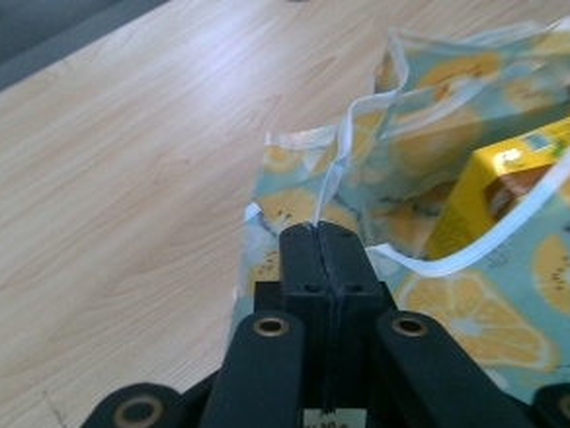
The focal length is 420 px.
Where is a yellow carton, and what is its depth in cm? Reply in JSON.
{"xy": [504, 169], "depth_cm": 17.6}
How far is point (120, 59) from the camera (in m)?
0.39
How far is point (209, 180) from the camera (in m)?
0.32
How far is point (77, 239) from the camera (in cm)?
29.4
